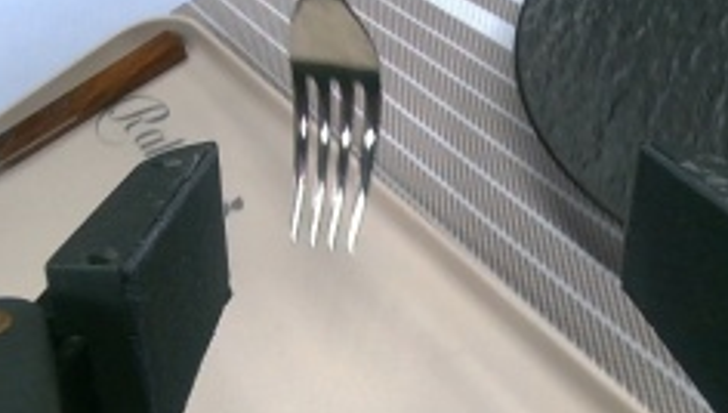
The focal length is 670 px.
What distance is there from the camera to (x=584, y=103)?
8.90 inches

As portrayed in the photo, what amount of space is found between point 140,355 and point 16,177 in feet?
0.876

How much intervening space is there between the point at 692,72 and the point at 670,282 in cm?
16.3

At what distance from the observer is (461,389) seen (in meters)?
0.197

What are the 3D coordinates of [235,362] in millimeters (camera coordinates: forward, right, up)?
(222, -42, -51)

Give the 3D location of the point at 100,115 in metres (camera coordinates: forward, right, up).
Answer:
(0.313, -0.122, 0.042)

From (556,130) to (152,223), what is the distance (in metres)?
0.164

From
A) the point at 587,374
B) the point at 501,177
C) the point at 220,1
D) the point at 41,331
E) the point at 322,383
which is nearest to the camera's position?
the point at 41,331

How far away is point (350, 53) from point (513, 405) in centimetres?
10.9

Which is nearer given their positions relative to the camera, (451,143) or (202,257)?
(202,257)

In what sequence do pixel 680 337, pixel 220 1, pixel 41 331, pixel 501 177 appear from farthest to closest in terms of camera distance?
pixel 220 1 > pixel 501 177 > pixel 680 337 > pixel 41 331

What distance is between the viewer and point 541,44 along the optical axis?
0.241 metres

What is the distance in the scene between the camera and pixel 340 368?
211mm

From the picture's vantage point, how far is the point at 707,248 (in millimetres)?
86

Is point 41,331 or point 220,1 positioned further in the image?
point 220,1

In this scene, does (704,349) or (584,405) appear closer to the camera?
(704,349)

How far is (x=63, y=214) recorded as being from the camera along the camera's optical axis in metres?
0.284

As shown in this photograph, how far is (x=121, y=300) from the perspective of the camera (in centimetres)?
7.1

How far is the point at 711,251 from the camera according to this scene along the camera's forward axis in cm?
8.6

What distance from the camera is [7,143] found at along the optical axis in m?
0.302

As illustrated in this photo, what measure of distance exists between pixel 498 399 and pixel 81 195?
0.637 ft

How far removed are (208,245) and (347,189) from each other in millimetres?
80

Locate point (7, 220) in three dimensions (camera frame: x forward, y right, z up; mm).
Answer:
(290, -153, -6)
